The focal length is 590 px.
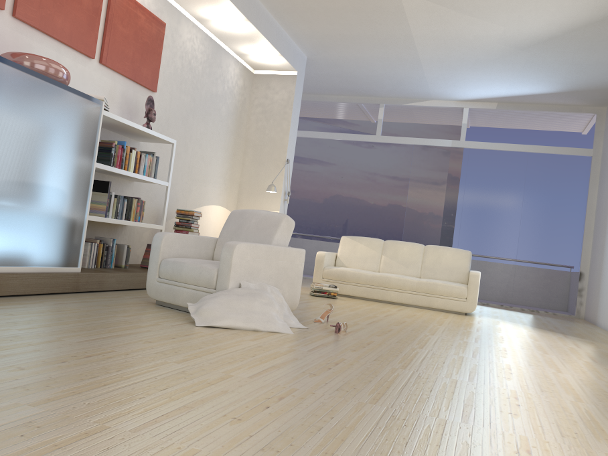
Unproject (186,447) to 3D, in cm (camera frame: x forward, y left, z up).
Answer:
(165, 33, -61)

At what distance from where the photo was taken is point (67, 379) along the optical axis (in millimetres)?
2173

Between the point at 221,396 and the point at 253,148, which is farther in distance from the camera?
the point at 253,148

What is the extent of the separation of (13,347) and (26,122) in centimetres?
201

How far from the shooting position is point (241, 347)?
3.27 m

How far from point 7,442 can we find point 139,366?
101 cm

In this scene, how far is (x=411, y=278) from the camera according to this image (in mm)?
7816

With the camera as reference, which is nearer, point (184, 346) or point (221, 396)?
point (221, 396)

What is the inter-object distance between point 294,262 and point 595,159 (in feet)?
24.4

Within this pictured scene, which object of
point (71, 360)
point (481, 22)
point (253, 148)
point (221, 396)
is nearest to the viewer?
point (221, 396)

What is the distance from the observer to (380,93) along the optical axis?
10.9 meters

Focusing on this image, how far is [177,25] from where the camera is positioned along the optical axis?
6.97 m

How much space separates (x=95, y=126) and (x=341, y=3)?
12.4 feet

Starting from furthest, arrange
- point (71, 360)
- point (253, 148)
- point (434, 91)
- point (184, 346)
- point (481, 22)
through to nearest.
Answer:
point (434, 91) → point (253, 148) → point (481, 22) → point (184, 346) → point (71, 360)

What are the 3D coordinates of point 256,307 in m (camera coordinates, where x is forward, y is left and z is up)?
(4.05, 0.32, -0.54)

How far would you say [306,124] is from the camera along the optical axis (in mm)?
15991

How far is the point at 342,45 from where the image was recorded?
8.63m

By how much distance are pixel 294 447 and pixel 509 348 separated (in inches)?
137

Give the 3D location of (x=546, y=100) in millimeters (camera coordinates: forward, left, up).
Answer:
(10133, -4116, 2159)

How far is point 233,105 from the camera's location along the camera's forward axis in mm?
8647

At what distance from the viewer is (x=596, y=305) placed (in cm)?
897

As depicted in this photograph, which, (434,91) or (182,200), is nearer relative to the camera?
(182,200)

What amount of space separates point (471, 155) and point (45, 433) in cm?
1001
